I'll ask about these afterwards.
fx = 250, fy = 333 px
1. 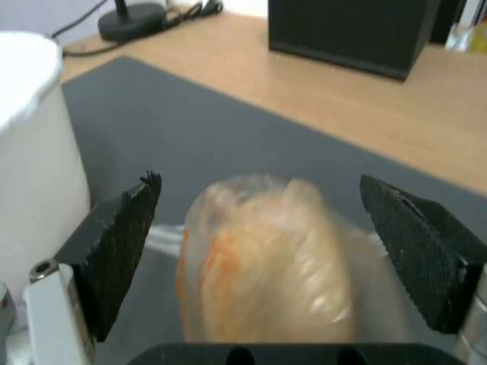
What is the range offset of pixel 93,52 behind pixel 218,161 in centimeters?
23.2
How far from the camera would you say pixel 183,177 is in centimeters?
21.7
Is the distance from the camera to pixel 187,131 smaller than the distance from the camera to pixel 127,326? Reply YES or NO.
NO.
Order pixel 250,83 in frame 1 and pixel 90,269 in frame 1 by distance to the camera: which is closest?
pixel 90,269 in frame 1
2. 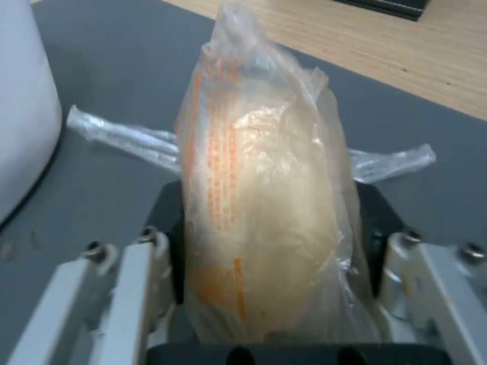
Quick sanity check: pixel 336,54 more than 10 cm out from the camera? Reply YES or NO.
YES.
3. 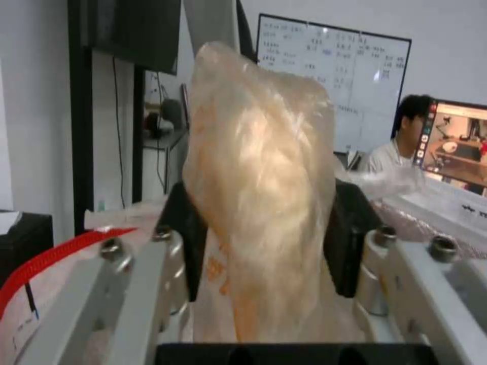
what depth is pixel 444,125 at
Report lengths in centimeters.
105.2
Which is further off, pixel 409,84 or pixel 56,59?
pixel 409,84
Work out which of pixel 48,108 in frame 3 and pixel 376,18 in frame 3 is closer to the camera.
pixel 48,108 in frame 3
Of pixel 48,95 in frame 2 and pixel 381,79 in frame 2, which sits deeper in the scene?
pixel 381,79 in frame 2
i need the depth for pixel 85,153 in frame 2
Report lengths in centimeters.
15.7
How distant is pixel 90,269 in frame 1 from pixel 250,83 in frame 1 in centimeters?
27.9
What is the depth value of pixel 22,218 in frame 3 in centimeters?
55.3
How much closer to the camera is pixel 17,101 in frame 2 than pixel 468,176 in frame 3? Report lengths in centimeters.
82.5
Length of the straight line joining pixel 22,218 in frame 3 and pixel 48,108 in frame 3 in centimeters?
25.7
